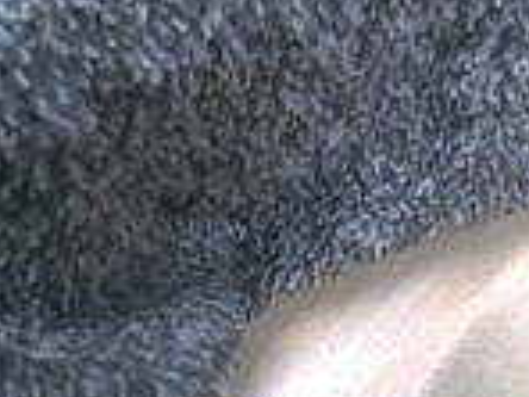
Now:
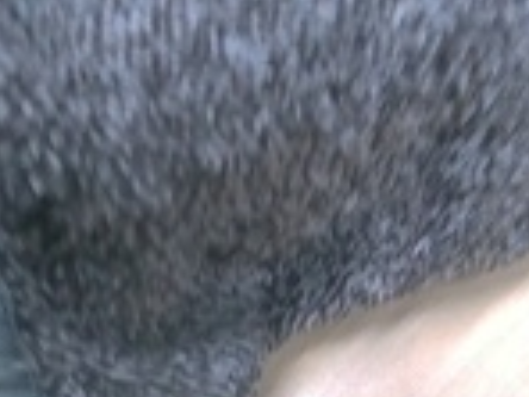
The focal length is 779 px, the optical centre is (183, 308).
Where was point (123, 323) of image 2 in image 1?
[50, 291]
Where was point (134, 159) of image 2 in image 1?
[35, 69]
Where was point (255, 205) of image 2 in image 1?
[214, 138]
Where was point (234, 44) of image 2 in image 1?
out of view
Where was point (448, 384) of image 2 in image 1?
[464, 353]
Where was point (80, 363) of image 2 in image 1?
out of view
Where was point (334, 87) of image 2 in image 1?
out of view
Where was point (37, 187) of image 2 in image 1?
out of view
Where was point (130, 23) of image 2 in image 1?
out of view
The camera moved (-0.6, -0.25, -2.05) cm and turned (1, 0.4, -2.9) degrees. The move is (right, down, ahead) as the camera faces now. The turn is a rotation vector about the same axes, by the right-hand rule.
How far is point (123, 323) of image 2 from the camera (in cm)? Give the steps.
Same point in image 1: (50, 291)
Lens distortion: small
Without the rotation = (50, 291) rotated by (-1, -0.4, 2.9) degrees = (45, 298)
Shift in x = 45 - 123 = -78 px
Pixels from centre = 45 - 183 = -138 px
Depth = (focal length × move right - pixels from centre × move ahead) / shift = (779 × (-0.6) - (-138) × (-2.05)) / (-78) = (-467.4 - 282.9) / (-78) = -750.3 / (-78) = 9.6 cm
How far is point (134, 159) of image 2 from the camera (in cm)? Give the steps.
Same point in image 1: (35, 69)
Lens distortion: small
Without the rotation = (35, 69) rotated by (-1, -0.4, 2.9) degrees = (42, 76)
Shift in x = 42 - 134 = -92 px
Pixels from centre = 42 - 183 = -141 px
Depth = (focal length × move right - pixels from centre × move ahead) / shift = (779 × (-0.6) - (-141) × (-2.05)) / (-92) = (-467.4 - 289.05) / (-92) = -756.45 / (-92) = 8.2 cm
